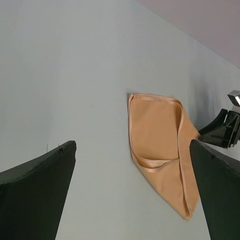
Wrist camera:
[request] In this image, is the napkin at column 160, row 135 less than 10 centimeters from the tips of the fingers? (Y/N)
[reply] N
